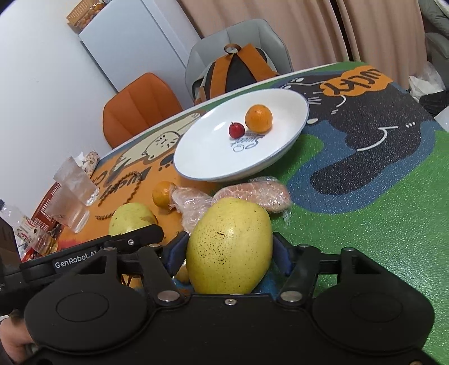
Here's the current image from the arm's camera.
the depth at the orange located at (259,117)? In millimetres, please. About 282 mm.
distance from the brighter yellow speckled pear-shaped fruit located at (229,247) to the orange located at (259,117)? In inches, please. About 8.6 in.
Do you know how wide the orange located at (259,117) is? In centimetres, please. About 4.0 cm.
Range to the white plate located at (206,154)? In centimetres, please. About 32.4 cm.
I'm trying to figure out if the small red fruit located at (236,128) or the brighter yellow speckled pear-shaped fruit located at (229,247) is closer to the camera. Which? The brighter yellow speckled pear-shaped fruit.
